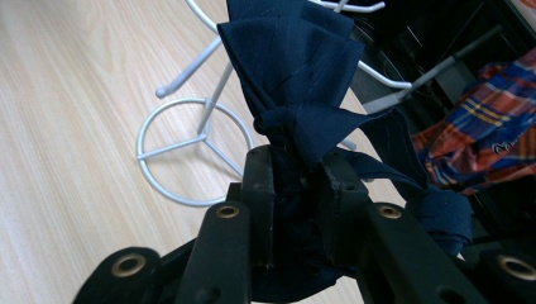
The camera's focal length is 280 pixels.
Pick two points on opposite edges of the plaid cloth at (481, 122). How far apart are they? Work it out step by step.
True size ≈ 30.0 cm
Endpoints: (471, 87), (500, 181)
Size in pixels = √((500 − 471)² + (181 − 87)²) = 98 px
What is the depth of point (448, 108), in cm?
172.1
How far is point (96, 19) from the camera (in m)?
0.336
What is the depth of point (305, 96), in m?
0.104
